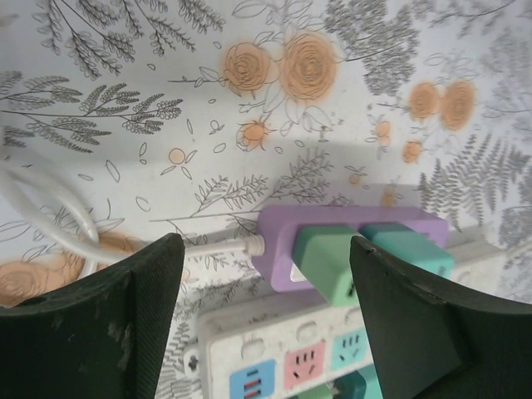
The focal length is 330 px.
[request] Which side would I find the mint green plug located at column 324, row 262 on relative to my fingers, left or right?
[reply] Right
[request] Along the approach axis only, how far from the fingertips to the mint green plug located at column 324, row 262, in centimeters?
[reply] 0.5 centimeters
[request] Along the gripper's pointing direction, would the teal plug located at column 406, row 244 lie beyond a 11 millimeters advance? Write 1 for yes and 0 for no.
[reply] 1
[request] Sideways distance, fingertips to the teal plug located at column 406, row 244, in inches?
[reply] 3.4 inches to the right
